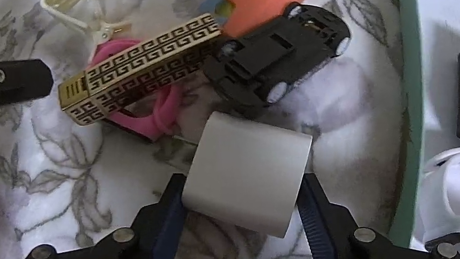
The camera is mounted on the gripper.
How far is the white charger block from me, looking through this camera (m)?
0.105

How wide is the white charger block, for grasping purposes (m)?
0.041

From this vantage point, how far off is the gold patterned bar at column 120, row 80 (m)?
0.114

